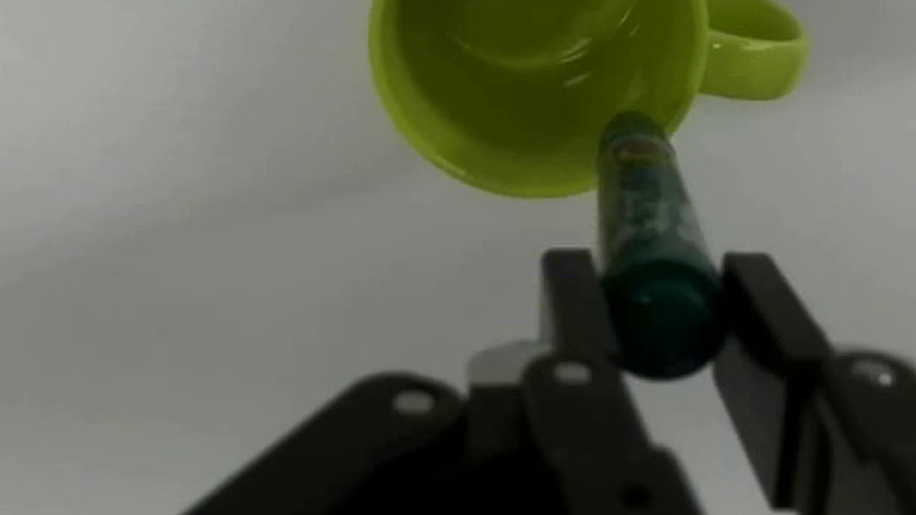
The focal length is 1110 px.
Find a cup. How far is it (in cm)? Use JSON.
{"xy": [550, 15], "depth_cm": 35.3}
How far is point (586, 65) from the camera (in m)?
0.35
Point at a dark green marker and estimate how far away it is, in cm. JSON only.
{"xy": [657, 270], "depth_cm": 16.1}
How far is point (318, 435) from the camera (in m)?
0.11
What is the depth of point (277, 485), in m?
0.11
